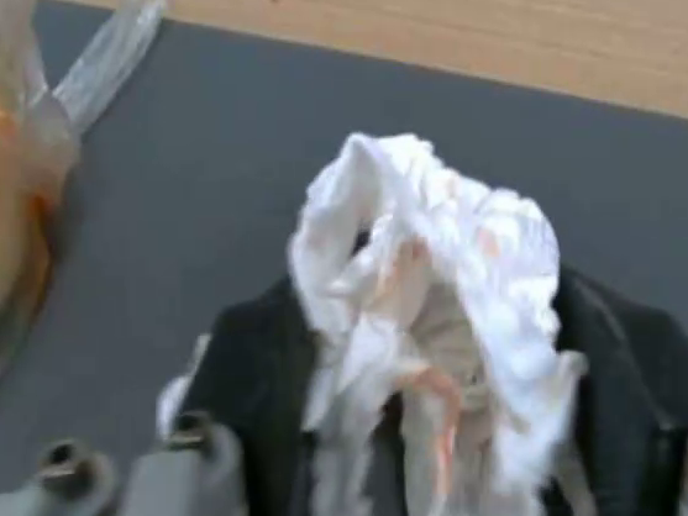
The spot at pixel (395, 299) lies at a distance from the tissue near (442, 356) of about 0.5 inches.
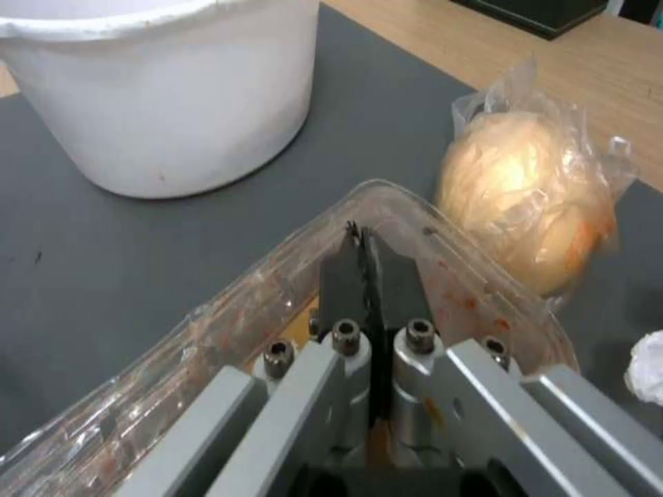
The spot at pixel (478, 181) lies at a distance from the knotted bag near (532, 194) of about 0.9 inches.
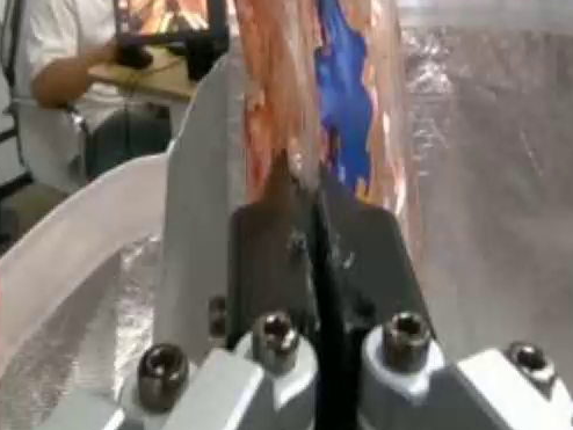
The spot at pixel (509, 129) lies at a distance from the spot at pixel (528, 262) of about 2.0 inches.
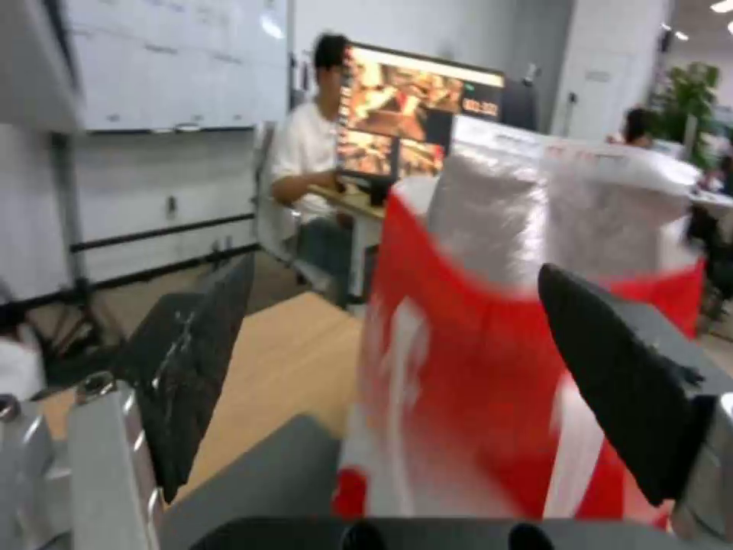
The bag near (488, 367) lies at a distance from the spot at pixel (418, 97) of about 52.8 inches.
